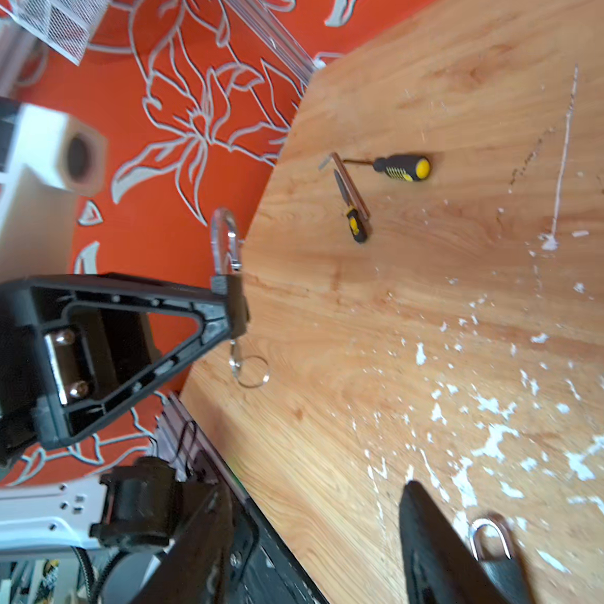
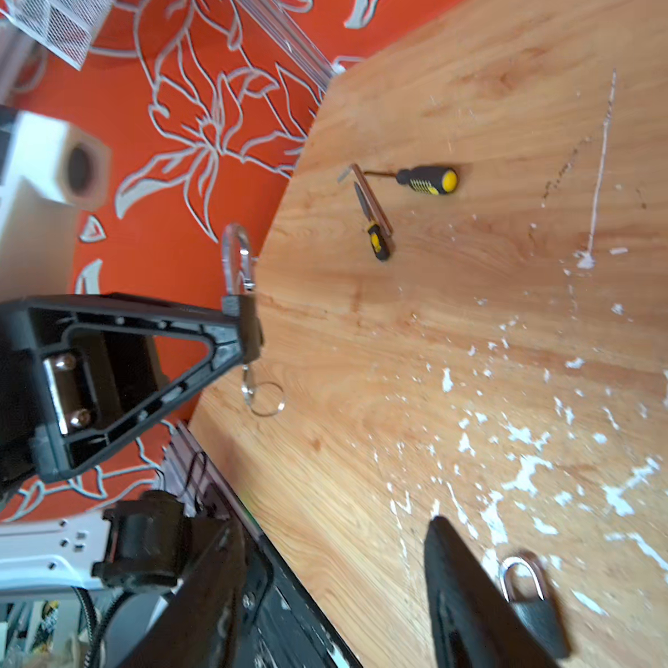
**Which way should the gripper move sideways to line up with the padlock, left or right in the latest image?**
Right

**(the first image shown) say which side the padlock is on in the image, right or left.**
Right

